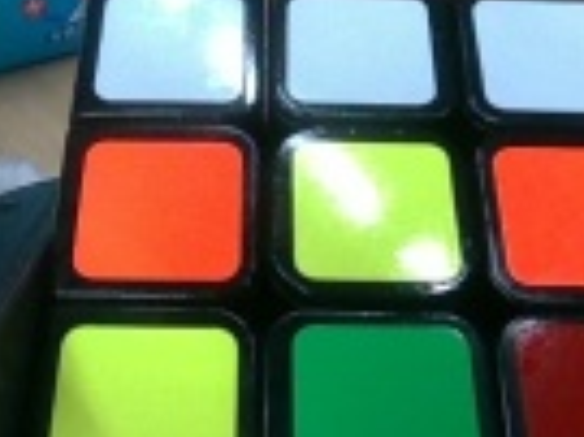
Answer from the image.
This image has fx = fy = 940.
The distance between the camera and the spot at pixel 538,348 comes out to 7.0 cm.
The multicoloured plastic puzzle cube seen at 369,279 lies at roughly 7.2 cm from the camera.
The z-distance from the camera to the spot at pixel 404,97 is 8.3 cm.
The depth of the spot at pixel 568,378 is 6.9 cm.
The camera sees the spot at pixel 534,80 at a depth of 8.6 cm.
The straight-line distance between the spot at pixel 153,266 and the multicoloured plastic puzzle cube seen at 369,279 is 1.7 cm.
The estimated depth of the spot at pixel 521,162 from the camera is 8.0 cm.
